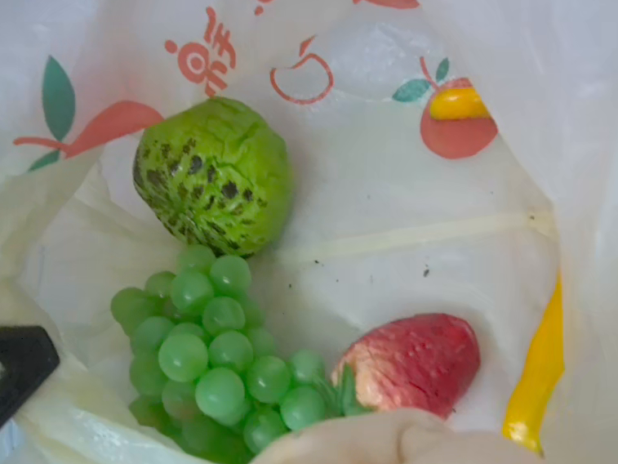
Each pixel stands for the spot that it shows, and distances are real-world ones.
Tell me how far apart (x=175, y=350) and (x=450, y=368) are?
0.115 meters

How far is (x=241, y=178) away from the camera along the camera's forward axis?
0.280m

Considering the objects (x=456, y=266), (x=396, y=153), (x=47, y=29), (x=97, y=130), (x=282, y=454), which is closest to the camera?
(x=282, y=454)

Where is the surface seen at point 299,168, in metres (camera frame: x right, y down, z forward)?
(-0.003, -0.030, 0.325)

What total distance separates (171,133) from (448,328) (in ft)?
0.520

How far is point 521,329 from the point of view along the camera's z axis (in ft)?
0.804

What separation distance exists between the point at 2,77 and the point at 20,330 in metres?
0.074

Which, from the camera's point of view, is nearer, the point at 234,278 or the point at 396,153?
the point at 234,278

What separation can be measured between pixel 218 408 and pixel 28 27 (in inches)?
5.15

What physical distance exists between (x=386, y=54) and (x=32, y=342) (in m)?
0.231

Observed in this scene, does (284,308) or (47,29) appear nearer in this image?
(47,29)

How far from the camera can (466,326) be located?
0.238 m

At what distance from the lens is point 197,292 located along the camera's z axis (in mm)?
259

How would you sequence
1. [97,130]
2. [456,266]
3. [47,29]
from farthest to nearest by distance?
[456,266]
[97,130]
[47,29]

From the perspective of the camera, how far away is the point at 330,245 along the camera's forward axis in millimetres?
299

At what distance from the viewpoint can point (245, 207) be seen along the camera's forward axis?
282mm

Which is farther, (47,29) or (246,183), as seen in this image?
(246,183)

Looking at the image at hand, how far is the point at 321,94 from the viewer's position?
340 mm

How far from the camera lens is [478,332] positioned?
25.2 cm

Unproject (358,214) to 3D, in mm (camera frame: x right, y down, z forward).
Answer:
(28, -7, 300)

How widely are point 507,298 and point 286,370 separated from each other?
0.361ft

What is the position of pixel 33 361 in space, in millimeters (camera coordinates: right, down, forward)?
(-92, 43, 199)

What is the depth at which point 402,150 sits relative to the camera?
307 mm
